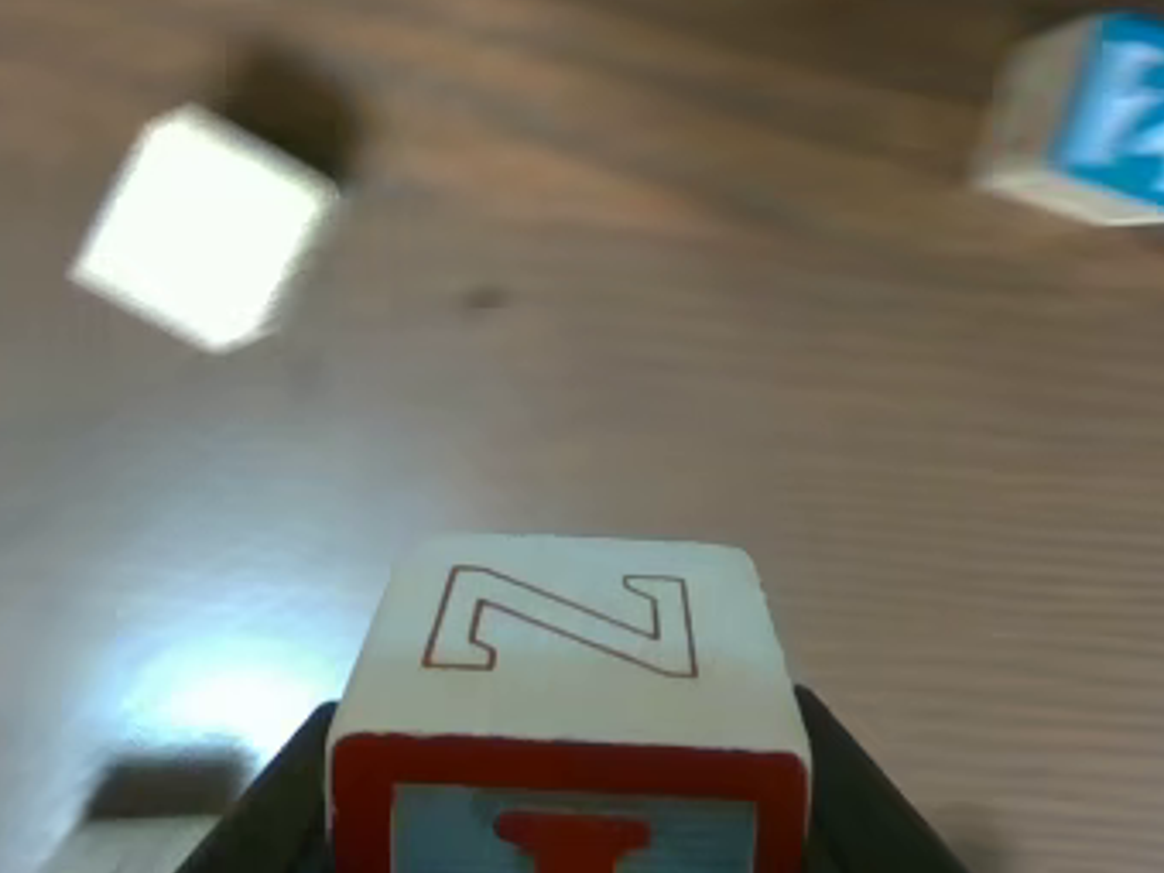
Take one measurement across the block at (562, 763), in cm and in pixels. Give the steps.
True size: about 3.0 cm
Opposite edges: (330, 763), (809, 763)
Apparent size = 809 - 330 = 479 px
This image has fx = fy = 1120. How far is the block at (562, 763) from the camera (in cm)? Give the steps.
Depth = focal length * true size / apparent size = 1120 * 3.0 / 479 = 7.0 cm
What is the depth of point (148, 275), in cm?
18.8
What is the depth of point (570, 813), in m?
0.069
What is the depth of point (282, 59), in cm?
21.5
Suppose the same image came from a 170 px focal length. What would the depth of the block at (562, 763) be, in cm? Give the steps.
Depth = focal length * true size / apparent size = 170 * 3.0 / 479 = 1.1 cm
